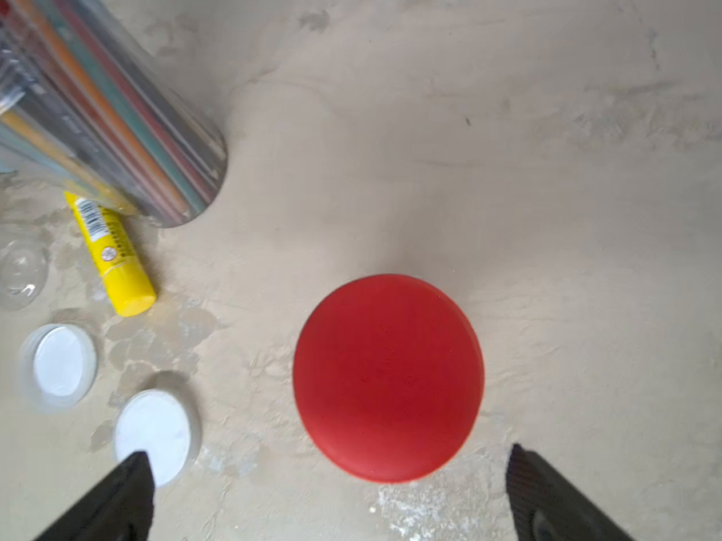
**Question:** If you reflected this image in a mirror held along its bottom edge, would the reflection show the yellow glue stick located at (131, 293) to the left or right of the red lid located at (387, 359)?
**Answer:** Left

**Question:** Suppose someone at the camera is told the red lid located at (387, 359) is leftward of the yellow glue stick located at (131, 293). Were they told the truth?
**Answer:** No

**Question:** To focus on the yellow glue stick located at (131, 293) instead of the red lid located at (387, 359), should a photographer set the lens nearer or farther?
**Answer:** Farther

